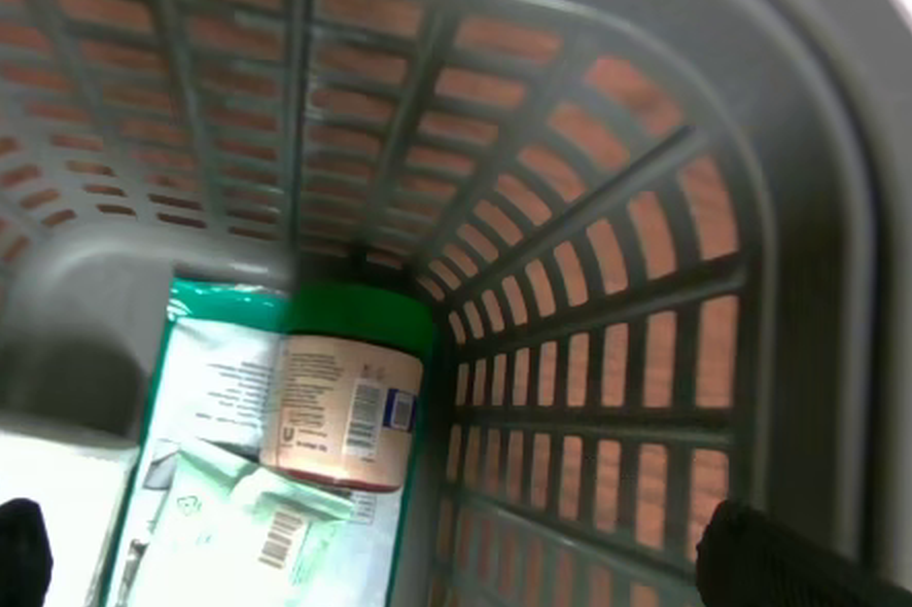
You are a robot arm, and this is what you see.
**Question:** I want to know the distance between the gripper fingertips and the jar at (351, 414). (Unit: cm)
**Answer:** Roughly 18.0cm

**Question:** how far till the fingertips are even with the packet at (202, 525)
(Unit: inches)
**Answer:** Roughly 6.1in

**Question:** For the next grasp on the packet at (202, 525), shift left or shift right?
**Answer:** Left

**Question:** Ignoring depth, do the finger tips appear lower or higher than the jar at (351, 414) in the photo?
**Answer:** Lower

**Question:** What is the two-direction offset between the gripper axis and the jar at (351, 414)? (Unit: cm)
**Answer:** Left: 0.8cm, down: 9.1cm

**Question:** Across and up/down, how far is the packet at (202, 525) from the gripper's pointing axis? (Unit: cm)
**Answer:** Left: 7.6cm, down: 15.4cm

